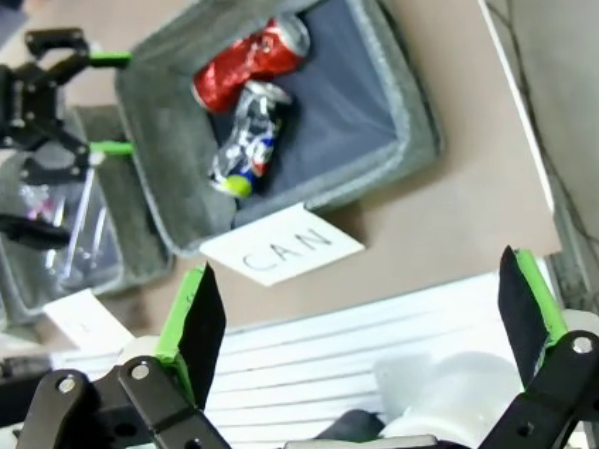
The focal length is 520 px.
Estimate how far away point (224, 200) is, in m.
0.556
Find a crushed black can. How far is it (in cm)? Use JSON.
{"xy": [249, 138], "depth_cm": 50.4}
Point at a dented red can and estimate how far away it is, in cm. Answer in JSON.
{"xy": [249, 60], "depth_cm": 50.9}
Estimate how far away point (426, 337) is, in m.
0.587
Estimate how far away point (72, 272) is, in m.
0.693
